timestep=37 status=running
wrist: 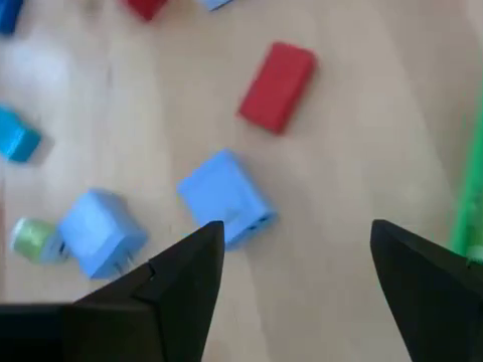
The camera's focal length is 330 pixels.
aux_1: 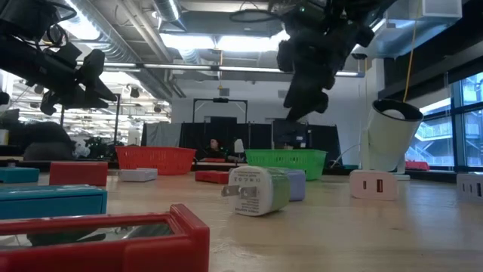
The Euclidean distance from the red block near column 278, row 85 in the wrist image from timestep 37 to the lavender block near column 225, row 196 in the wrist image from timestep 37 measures 8.8 centimeters.
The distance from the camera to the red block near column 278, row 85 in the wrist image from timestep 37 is 23.2 centimeters.
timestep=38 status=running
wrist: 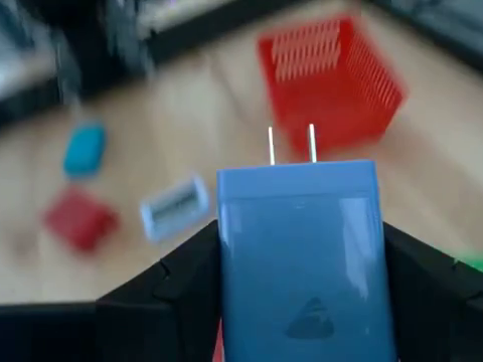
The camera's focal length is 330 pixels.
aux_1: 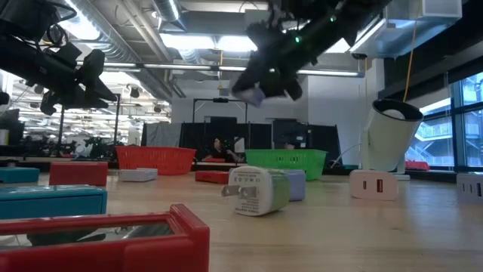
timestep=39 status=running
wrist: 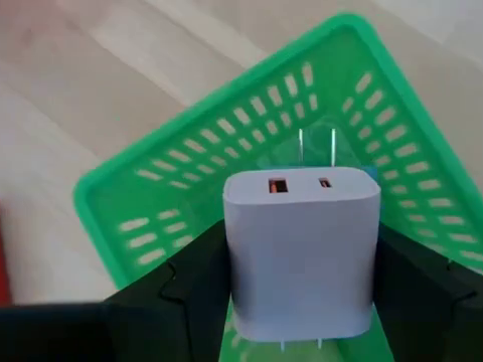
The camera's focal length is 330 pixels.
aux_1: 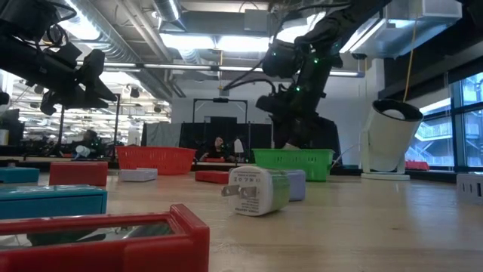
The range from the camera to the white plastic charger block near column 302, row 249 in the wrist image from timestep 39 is 8.2 centimeters.
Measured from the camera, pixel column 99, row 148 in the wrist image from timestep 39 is 18.3 centimeters away.
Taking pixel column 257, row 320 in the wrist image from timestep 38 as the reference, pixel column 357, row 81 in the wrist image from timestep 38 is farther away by 27.1 centimeters.
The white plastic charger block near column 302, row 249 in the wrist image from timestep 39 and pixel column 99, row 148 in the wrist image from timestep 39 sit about 14.1 centimeters from each other.
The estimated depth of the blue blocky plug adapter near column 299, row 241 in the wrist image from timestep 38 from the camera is 8.2 centimeters.
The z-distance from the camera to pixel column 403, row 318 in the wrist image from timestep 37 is 8.4 centimeters.
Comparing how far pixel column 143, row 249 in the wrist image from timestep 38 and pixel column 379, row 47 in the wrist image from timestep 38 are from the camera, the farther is pixel column 379, row 47 in the wrist image from timestep 38.
